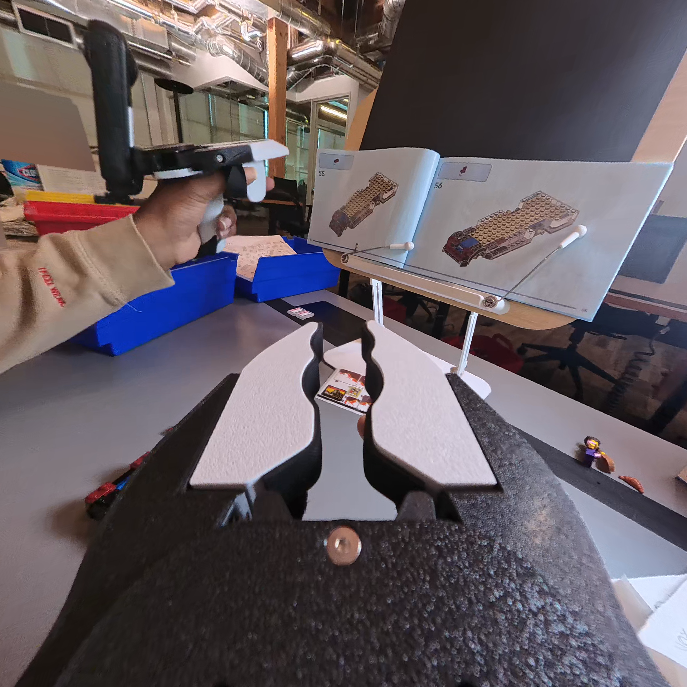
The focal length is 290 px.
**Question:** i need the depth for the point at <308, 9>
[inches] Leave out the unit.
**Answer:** 129.0

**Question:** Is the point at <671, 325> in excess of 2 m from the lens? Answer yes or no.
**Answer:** no

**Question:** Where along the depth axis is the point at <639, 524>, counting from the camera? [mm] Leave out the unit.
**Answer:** 263

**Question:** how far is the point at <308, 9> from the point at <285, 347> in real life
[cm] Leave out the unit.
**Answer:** 495.9

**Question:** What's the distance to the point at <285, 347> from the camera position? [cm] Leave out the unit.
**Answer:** 10.8

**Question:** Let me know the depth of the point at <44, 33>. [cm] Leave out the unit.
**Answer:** 420.9

